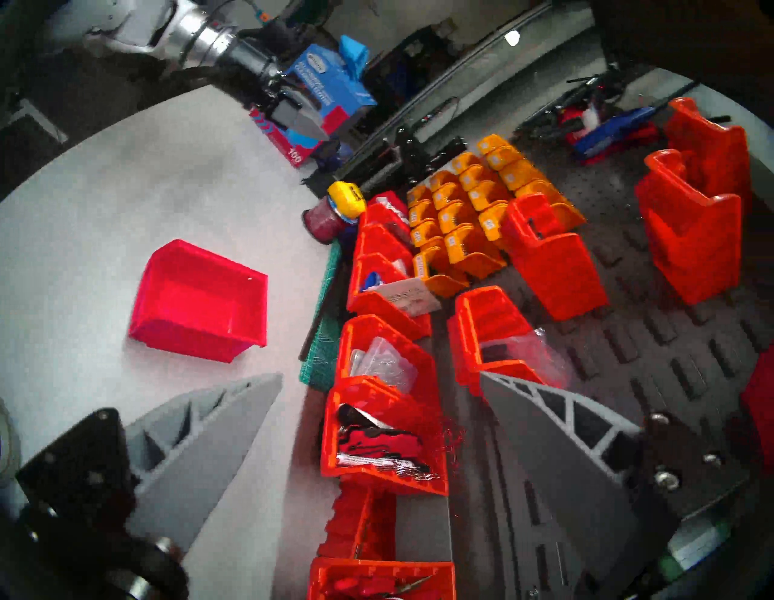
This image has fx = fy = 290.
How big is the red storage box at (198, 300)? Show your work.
Real span ≈ 14.9 cm
Edge pixels: (139, 287), (266, 316)
Apparent span = √((266 − 139)² + (316 − 287)²) = 130 px
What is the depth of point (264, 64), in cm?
31.2
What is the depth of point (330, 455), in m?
0.296
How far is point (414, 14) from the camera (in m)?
3.477
